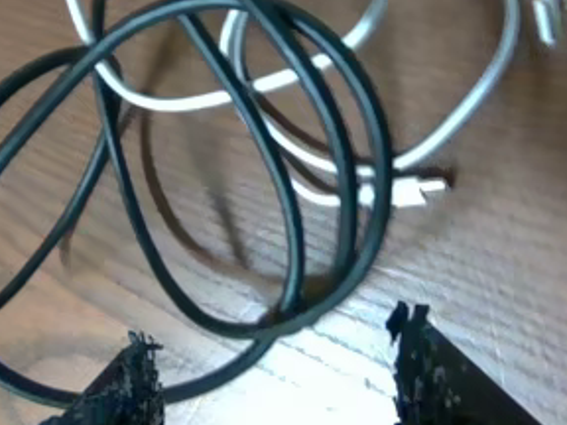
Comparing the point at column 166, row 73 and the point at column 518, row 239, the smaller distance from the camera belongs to the point at column 518, row 239.
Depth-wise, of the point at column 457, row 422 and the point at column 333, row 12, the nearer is the point at column 457, row 422.
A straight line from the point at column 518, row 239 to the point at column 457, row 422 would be twelve centimetres long.
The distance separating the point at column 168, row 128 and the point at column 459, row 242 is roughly ten centimetres.
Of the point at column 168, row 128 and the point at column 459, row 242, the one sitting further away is the point at column 168, row 128.
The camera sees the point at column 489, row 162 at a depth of eighteen centimetres.
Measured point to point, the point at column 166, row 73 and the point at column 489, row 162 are eleven centimetres apart.
